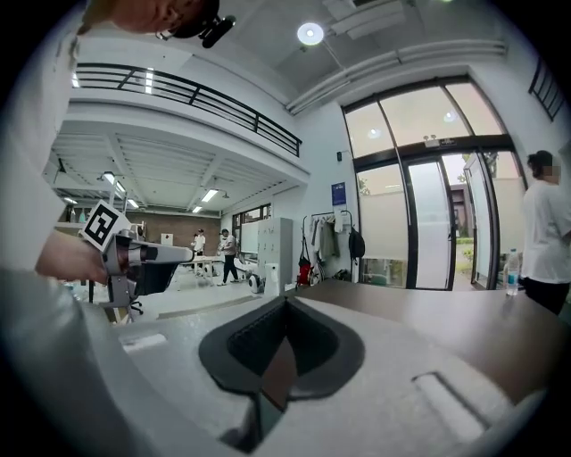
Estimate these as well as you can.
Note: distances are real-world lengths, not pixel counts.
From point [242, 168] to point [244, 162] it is seventy-four centimetres.
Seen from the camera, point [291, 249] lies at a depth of three hundred twenty-five centimetres.
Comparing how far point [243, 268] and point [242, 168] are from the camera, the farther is point [243, 268].
